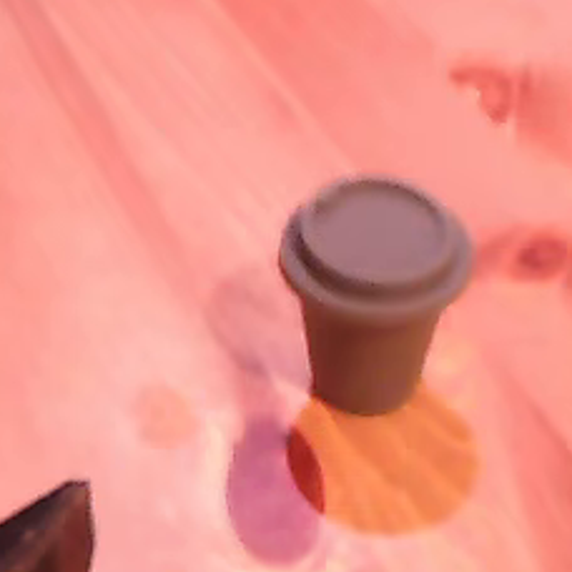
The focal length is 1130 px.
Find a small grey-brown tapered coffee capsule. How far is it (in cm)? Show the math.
Pixel: (377, 292)
Edge pixels: (278, 251), (434, 326)
Span in the image = sqrt((434 - 278)**2 + (326 - 251)**2) = 173 px
Real span ~ 3.2 cm
Depth = focal length * real span / span in the image = 1130 * 3.2 / 173 = 20.9 cm
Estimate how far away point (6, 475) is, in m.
0.22
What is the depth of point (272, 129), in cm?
30.2
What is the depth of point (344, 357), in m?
0.21
